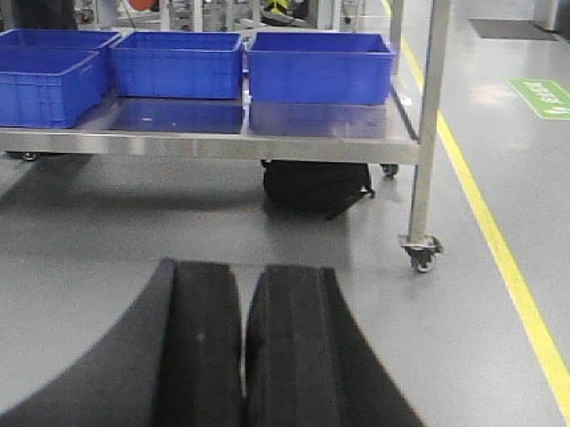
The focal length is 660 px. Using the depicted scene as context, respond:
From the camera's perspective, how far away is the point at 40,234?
1948 millimetres

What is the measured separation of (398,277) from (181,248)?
619 mm

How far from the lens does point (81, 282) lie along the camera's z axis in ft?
5.700

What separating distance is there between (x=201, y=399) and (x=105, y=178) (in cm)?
234.1

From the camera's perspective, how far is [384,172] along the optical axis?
2.467m

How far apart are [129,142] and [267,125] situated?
0.377 meters

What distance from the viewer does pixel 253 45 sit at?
80.01 inches

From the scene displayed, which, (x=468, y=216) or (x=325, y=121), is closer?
(x=325, y=121)

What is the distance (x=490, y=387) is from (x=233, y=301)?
1481 mm

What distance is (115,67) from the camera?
2.019 m

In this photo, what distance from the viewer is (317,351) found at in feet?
0.291

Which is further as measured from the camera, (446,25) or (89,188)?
(89,188)

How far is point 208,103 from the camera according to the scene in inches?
78.60

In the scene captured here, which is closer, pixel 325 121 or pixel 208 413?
pixel 208 413

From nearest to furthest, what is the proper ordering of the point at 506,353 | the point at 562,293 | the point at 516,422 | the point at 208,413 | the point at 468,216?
the point at 208,413
the point at 516,422
the point at 506,353
the point at 562,293
the point at 468,216

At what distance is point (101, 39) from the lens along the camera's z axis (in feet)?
7.151

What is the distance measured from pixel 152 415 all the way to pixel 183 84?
2.012 metres

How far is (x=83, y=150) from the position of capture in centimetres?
170.0

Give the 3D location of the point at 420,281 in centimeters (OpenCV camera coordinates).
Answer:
(35.9, 18.0, 182.0)

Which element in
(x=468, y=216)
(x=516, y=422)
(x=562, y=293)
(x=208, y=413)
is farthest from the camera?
(x=468, y=216)

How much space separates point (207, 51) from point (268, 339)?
6.424ft

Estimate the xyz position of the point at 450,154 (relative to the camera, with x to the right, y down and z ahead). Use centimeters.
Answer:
(65.2, -23.4, 266.1)

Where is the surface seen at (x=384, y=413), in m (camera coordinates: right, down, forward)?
(0.012, 0.024, 0.081)
